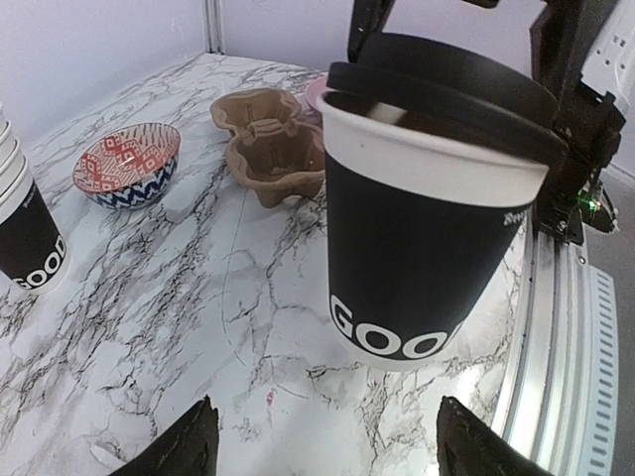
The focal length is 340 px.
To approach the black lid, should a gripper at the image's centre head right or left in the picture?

right

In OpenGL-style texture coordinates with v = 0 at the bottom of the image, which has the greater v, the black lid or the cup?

the black lid

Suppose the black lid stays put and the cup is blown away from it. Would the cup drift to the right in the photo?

no

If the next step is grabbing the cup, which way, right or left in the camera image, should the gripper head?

left

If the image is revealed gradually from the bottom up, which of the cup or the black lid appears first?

the cup

